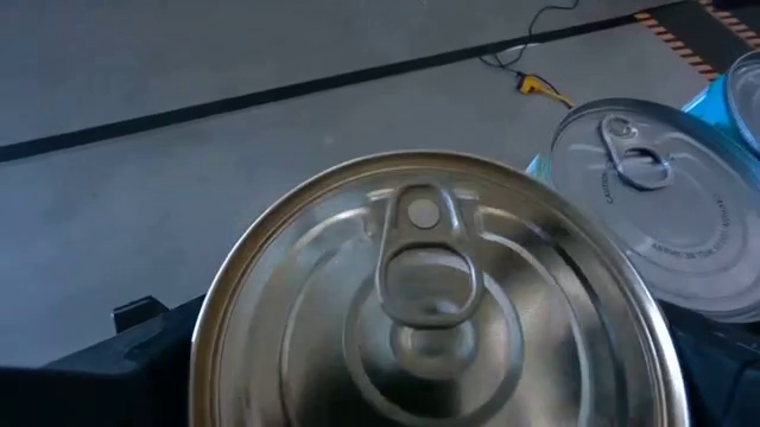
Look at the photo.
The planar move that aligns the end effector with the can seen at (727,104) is 0.13 meters right and 0.05 meters up.
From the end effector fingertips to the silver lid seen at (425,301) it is 0.03 meters.
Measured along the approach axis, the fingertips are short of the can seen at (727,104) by 0.07 meters.
